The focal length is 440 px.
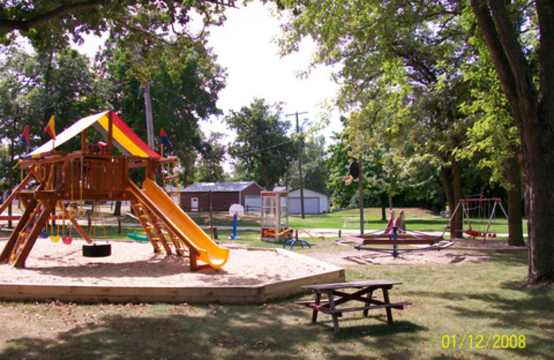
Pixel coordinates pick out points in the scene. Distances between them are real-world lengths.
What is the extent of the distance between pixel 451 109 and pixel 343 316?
1143 cm

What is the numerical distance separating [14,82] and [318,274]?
31.7 m

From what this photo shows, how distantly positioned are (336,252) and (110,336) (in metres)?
9.71

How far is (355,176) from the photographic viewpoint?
63.5ft

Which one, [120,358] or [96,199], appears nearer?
[120,358]

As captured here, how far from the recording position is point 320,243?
56.5ft

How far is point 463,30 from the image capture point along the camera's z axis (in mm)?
13695

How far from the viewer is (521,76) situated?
7.81 metres

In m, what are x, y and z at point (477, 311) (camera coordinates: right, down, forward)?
(2.99, 1.96, 6.63)

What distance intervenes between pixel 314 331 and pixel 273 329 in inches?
20.7

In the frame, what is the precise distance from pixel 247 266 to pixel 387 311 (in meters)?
4.69

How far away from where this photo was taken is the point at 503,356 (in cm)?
468

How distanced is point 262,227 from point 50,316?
43.6 feet

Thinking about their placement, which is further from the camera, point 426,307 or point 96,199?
point 96,199

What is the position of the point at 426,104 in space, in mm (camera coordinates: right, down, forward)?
(5214, -2637, 15445)

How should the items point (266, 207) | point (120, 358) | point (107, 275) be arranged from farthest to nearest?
point (266, 207) > point (107, 275) > point (120, 358)

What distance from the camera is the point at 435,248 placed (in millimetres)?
11953

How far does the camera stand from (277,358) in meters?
4.71

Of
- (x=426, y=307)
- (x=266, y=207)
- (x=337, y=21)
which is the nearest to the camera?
(x=426, y=307)

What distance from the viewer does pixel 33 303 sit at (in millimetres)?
6969

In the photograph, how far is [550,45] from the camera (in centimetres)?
786

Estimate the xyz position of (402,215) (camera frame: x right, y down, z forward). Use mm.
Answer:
(4364, 1238, 15422)

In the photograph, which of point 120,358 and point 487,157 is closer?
point 120,358
